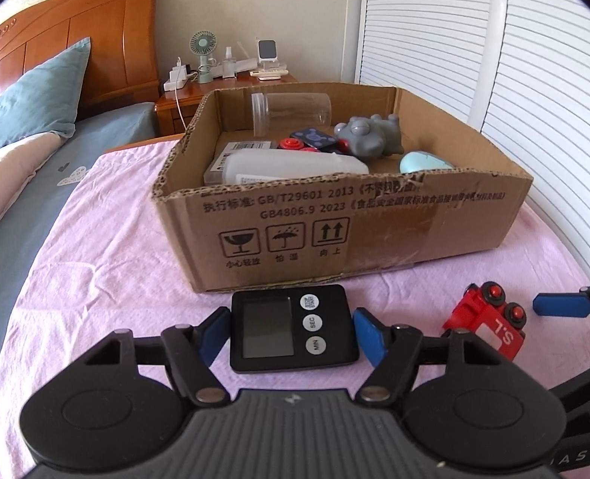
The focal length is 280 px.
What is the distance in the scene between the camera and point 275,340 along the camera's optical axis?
0.467ft

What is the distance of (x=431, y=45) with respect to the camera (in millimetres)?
593

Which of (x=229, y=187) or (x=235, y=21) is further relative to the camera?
(x=235, y=21)

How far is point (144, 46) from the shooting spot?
69.9cm

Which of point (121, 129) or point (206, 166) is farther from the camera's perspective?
point (121, 129)

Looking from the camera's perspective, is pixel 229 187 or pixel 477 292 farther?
pixel 477 292

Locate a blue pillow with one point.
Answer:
(37, 104)

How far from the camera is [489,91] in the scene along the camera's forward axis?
432mm

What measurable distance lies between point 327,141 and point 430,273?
0.451ft

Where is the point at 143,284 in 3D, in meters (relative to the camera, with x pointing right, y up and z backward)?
(-0.107, -0.032, -0.176)

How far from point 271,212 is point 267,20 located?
119.3 centimetres

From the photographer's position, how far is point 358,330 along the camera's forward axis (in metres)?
0.136

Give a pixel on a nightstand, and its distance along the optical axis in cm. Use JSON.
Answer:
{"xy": [225, 81], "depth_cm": 86.8}

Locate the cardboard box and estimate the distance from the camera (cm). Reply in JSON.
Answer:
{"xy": [371, 227], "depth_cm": 15.2}

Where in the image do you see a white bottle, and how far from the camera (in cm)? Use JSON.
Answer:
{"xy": [296, 169], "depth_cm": 16.1}

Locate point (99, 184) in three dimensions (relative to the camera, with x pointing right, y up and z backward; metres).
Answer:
(-0.236, 0.068, -0.273)

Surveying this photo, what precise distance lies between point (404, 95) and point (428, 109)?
58 millimetres

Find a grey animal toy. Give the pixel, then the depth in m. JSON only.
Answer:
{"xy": [371, 139], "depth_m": 0.229}

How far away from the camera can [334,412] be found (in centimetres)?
5.3

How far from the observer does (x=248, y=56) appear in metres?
0.987

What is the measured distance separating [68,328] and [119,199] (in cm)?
15.1

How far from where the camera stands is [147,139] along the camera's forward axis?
27.87 inches

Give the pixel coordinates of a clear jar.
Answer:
(292,109)
